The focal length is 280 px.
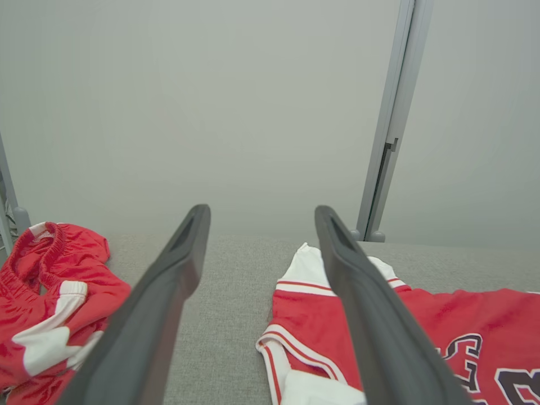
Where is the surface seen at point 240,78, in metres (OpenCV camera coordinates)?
(-0.069, -0.290, 0.635)

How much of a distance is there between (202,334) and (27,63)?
78.3cm

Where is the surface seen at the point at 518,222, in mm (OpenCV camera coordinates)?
(708, 57, 760)

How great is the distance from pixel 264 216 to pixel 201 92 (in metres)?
0.360

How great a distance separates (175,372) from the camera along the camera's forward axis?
0.786 ft

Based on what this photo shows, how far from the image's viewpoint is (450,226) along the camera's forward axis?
2.537 feet

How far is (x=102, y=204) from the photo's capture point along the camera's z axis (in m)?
0.776

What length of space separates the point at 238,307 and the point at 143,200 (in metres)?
0.568

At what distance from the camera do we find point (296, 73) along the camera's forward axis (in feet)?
2.060

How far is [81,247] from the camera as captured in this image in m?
0.373

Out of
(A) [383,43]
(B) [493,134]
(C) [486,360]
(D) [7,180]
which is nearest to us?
(C) [486,360]

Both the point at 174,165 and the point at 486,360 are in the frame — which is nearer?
the point at 486,360

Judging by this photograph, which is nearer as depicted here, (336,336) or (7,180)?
(336,336)

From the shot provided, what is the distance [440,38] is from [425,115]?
0.169m

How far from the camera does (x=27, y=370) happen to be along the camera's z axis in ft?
0.620

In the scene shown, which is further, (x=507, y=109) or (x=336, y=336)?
(x=507, y=109)

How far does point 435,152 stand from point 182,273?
2.538ft

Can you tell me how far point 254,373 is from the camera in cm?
24.1

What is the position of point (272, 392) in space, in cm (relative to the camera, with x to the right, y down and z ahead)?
(0.2, 15.4, 22.2)

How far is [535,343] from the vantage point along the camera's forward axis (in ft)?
0.873

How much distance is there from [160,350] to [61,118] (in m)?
0.838

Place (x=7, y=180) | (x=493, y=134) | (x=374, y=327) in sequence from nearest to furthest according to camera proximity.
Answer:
(x=374, y=327) < (x=493, y=134) < (x=7, y=180)

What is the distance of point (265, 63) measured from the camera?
62.2cm
